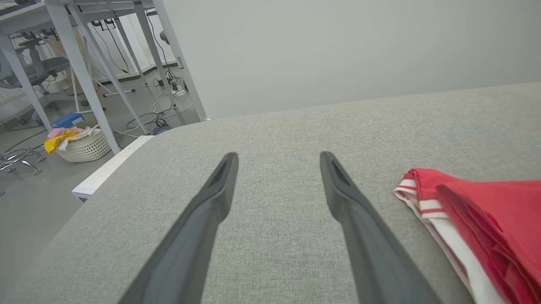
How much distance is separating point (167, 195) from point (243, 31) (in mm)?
480

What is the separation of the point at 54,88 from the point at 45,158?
4.296 ft

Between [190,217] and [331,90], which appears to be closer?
[190,217]

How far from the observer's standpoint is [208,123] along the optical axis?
0.457 m

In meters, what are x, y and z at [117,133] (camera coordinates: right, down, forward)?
(-1.064, -0.083, 1.417)

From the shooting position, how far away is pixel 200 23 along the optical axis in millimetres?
559

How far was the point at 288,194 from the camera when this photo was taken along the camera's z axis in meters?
0.235

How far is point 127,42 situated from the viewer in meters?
2.137

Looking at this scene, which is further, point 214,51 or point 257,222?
point 214,51

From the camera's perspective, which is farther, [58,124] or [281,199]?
[58,124]

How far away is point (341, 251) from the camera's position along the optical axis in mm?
177

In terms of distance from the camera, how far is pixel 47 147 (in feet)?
3.411

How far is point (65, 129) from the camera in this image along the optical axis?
1173 millimetres

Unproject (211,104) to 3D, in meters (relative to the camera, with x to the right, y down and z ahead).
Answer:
(-0.202, -0.142, 0.714)

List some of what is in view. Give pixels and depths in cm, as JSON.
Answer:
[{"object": "garment", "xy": [486, 211], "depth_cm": 13.8}]

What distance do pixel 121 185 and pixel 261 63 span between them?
470 mm

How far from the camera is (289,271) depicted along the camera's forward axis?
0.174 m

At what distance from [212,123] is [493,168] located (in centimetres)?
45.0
